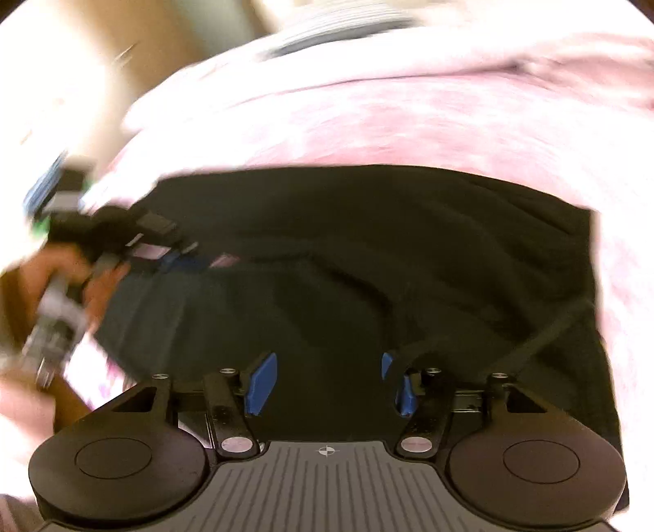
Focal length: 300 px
1. Camera distance of pixel (190,155)? Give it in inches. Tell me briefly.
It's roughly 24.2 inches from the lens.
2. From the camera's point of view, is pixel (504,136) or pixel (469,273) farther away? Tell me briefly.
Pixel (504,136), by depth.
3. With pixel (337,290) as zero, what's the depth of pixel (259,219)? Give it in inches. Tell me briefly.
Roughly 3.9 inches.
4. Looking at this photo, what's the depth of pixel (144,241)? Give it in inches. Tell me briefly.
10.1 inches, roughly.
